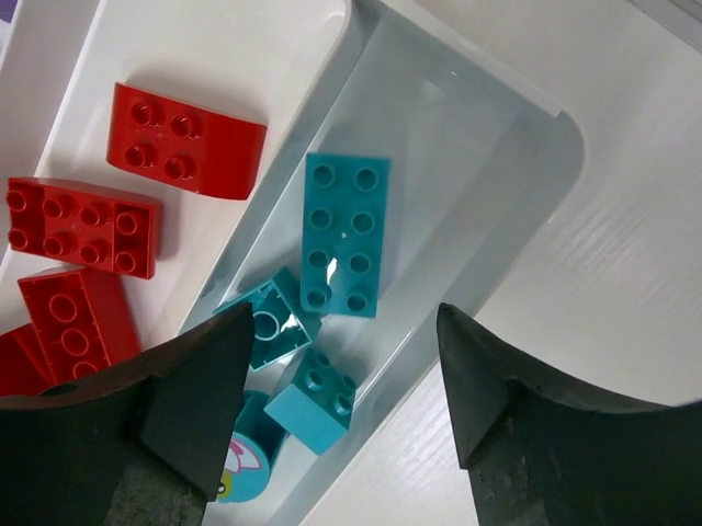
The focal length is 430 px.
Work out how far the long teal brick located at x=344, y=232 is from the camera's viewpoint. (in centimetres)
16.4 centimeters.
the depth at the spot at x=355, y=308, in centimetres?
17.2 centimeters.
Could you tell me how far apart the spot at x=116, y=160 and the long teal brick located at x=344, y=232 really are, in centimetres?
9.6 centimeters.
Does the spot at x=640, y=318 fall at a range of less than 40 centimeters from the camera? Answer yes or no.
Yes.
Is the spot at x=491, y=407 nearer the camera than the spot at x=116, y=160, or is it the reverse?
The spot at x=491, y=407.
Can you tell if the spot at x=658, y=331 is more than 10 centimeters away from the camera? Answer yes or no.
Yes.
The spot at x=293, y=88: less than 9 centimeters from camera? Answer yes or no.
No.
